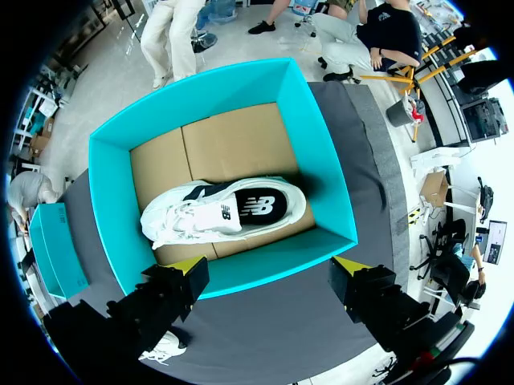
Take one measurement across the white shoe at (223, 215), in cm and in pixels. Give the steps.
True span ≈ 8.3 cm
Endpoints: (220, 183), (226, 241)
Apparent span = √((226 - 220)² + (241 - 183)²) = 58 px
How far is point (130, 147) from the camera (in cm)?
26.8
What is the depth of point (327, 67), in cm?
113.3
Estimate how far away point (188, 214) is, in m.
0.219
